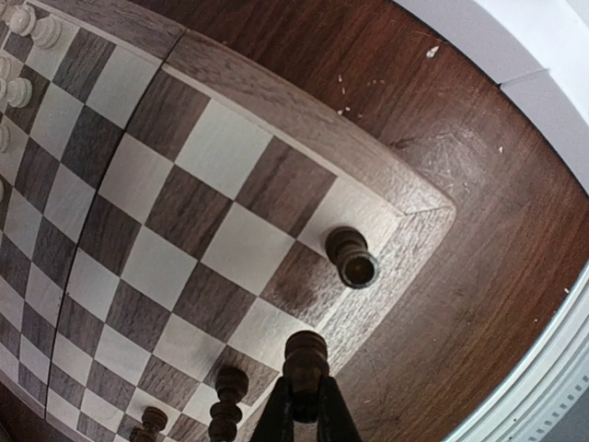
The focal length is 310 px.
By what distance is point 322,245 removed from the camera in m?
0.127

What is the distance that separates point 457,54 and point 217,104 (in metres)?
0.125

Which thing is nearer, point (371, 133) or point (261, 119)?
point (261, 119)

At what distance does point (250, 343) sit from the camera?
13.7 centimetres

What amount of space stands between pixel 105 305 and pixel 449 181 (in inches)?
7.34

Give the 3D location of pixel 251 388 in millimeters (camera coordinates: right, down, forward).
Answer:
(-26, 81, 143)

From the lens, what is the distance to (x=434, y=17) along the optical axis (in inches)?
4.63

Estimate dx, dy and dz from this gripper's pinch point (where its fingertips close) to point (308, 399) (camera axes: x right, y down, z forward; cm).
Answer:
(0.1, -0.3, -1.0)

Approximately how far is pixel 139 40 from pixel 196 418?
19.6cm

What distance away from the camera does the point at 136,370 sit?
140mm

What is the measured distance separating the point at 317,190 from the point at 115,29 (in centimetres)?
12.0

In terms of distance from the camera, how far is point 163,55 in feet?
0.352

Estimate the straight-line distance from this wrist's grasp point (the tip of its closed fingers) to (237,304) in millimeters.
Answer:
53

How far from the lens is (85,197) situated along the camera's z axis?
0.393ft

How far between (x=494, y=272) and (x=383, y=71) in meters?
0.128

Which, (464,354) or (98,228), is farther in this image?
(464,354)

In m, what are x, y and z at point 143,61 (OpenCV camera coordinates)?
(-0.068, -0.072, 0.107)

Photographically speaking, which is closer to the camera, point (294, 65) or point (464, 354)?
point (294, 65)

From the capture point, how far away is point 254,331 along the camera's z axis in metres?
0.135

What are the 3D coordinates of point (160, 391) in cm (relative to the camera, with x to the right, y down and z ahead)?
(-7.9, 9.0, 14.4)

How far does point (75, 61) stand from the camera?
0.345 feet

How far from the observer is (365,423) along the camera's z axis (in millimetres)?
180

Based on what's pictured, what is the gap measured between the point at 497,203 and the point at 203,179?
0.151 meters

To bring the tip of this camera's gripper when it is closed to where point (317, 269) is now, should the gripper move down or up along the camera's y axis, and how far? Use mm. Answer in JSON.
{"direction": "up", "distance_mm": 36}

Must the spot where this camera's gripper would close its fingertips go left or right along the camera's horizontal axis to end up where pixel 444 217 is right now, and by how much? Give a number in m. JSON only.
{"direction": "right", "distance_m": 0.061}
